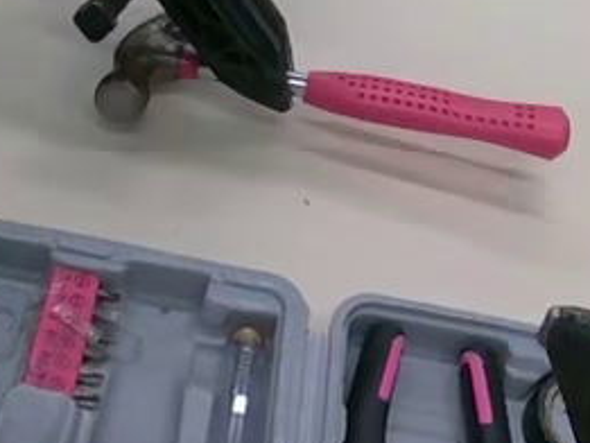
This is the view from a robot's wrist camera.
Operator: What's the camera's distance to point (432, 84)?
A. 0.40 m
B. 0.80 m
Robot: A
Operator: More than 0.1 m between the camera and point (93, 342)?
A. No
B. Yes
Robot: B
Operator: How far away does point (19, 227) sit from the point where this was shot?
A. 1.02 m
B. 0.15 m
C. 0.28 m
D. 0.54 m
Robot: C
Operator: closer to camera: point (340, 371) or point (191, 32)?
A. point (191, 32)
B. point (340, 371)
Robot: B
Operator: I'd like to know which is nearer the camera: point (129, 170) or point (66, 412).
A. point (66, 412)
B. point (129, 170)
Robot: A
